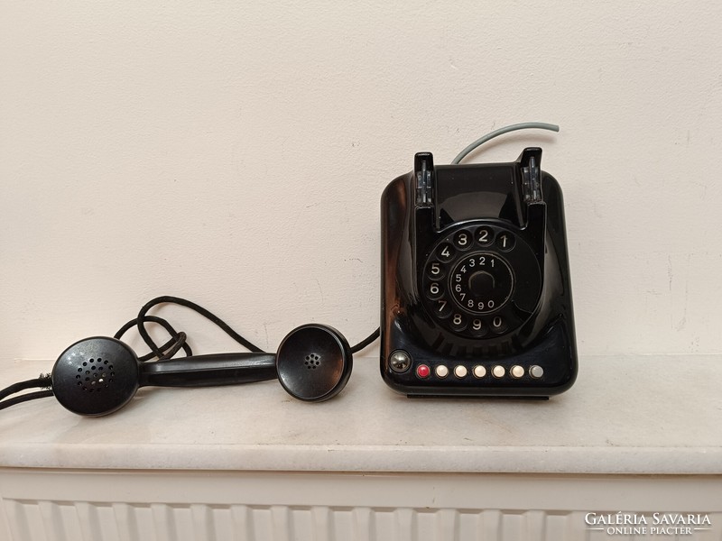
What's your best estimate of how long the row of white buttons is?
close to 93 millimetres
Compare the depth of the row of white buttons and the gray cable; which is closer to the camera?
Looks like the row of white buttons.
Does the black rotary telephone at (476, 280) have a width larger than 300 millimetres? Write 1 for yes and 0 for no.
0
